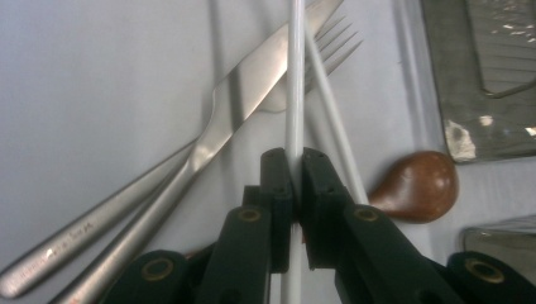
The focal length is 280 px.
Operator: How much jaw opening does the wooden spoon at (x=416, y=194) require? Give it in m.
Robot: Best guess: 0.040m.
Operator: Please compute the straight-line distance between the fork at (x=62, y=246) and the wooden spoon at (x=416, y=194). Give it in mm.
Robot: About 173mm apart.
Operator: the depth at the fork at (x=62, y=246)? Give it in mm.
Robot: The depth is 111mm.
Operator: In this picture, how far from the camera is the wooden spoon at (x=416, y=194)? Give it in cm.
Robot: The depth is 15.3cm.
